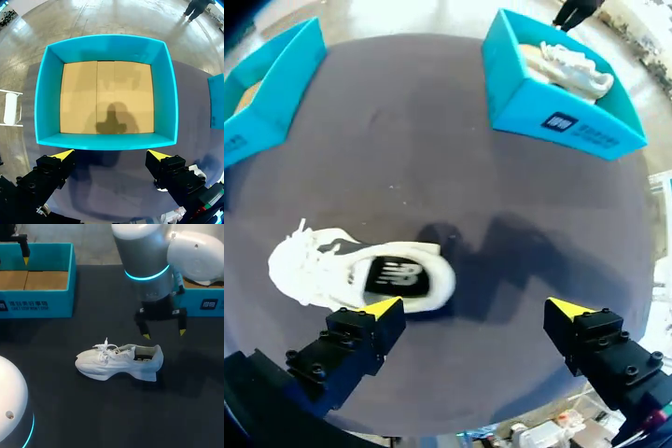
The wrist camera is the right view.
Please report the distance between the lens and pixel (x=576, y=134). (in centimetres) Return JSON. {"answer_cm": 29.6}
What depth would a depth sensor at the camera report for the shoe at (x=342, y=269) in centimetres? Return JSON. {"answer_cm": 18.1}
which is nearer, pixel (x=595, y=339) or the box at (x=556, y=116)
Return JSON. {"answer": "pixel (x=595, y=339)"}
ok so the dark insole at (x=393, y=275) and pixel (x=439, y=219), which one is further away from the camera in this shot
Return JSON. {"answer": "pixel (x=439, y=219)"}
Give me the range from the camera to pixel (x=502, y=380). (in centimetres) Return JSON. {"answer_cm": 28.6}
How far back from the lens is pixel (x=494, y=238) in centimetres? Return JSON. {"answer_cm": 30.9}
